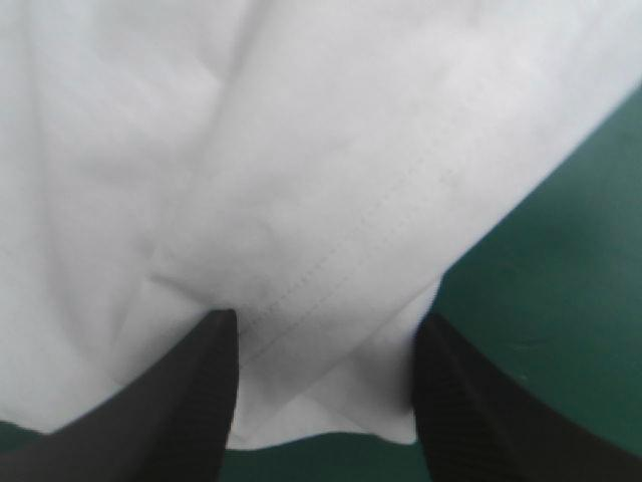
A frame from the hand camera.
How far left or right should I steer the arm to line up with the white cloth at pixel column 286, row 163?
0.9 centimetres to the left
Teleop check: in the wrist view, should I jog up or down to line up with the white cloth at pixel column 286, row 163, and how far?
4.7 centimetres up
